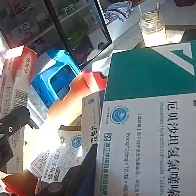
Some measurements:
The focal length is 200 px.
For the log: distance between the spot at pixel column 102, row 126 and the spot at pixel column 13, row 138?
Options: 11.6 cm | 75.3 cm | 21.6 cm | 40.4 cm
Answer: 11.6 cm
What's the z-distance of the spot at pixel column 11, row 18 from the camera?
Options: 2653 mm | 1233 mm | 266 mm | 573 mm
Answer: 1233 mm
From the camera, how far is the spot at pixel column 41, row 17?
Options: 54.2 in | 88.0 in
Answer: 54.2 in
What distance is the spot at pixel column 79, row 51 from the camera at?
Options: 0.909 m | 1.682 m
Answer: 1.682 m
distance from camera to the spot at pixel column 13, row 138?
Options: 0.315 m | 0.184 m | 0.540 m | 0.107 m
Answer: 0.184 m
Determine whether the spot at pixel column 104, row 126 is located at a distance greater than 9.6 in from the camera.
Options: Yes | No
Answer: No
